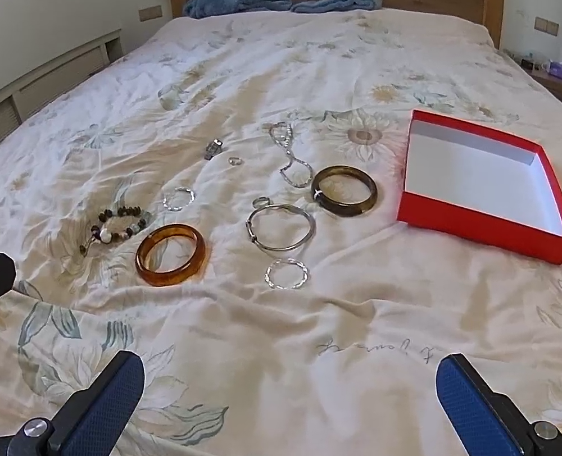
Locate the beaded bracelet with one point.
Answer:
[117,226]

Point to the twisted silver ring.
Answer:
(287, 274)

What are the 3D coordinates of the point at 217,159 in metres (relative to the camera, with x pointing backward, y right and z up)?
(-0.478, -0.090, 0.097)

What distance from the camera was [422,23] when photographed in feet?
3.917

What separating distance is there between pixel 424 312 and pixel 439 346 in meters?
0.035

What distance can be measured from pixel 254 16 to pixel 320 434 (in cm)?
157.6

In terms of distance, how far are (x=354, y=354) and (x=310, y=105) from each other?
0.472 meters

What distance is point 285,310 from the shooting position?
283mm

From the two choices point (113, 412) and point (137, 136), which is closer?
point (113, 412)

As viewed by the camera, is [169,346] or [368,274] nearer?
[169,346]

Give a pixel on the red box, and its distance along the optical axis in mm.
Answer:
[484,187], 383 mm

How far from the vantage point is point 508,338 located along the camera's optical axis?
231 millimetres

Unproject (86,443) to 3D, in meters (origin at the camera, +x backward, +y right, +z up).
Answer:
(-0.062, -0.048, -0.051)

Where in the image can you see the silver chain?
(294, 164)

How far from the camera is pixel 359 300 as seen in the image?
28.1 centimetres

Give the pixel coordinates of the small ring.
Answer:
(235, 162)

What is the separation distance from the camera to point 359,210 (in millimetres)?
371

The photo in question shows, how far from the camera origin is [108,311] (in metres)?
0.290

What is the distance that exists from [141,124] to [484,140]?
57.9 cm

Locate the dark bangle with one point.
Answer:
(344, 198)

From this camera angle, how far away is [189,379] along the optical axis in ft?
0.722

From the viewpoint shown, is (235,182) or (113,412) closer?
(113,412)

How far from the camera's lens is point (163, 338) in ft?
0.822
